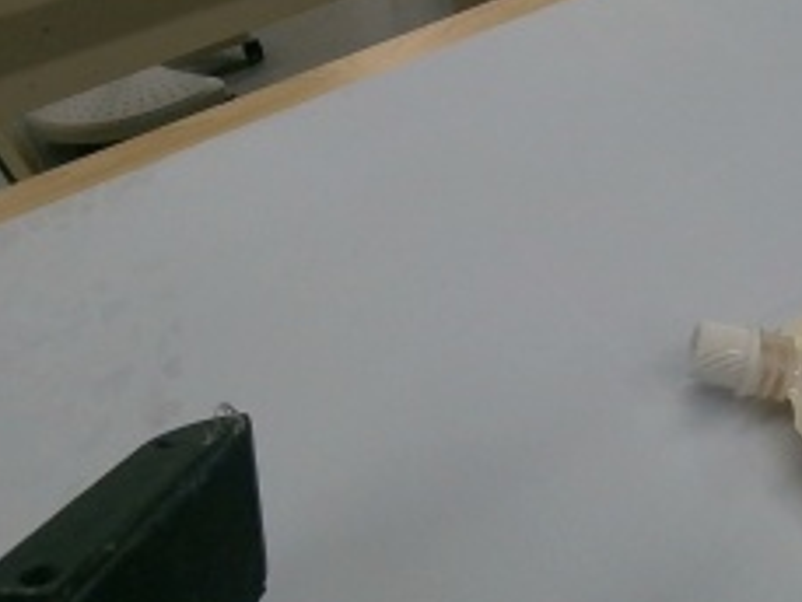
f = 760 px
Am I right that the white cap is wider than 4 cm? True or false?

false

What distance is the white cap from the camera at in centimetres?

20.7 cm

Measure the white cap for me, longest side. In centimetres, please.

2.7 cm

